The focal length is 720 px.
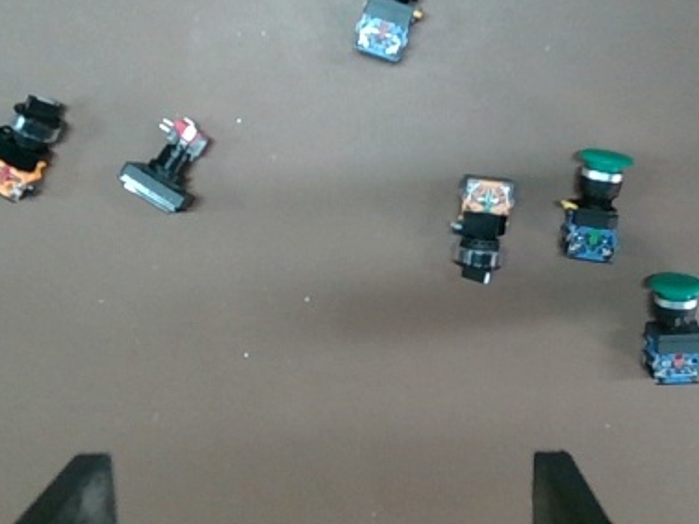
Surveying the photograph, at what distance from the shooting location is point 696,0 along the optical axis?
48.6 centimetres

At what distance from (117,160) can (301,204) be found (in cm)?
14.4

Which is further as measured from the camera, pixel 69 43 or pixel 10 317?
pixel 10 317

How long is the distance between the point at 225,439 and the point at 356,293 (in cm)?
16.5

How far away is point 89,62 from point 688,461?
1.828 feet

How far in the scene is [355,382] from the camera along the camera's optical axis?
0.57 meters

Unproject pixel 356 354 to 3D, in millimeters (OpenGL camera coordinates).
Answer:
(6, -72, -569)

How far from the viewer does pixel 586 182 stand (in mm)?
503

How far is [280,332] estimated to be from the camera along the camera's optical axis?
1.868ft

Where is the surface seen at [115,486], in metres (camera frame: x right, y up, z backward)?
(-0.194, -0.186, -0.613)

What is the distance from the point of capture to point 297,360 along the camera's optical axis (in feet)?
1.88

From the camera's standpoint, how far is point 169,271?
56.3cm

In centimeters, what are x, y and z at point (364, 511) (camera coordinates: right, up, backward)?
(1.3, -20.5, -60.3)

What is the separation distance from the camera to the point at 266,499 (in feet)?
1.99

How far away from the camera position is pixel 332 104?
523 mm

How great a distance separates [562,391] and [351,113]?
0.27 metres

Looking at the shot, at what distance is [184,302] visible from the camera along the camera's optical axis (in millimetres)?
569

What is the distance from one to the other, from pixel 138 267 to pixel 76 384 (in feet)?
0.37

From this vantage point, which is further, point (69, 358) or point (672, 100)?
point (69, 358)

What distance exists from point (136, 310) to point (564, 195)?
342 millimetres
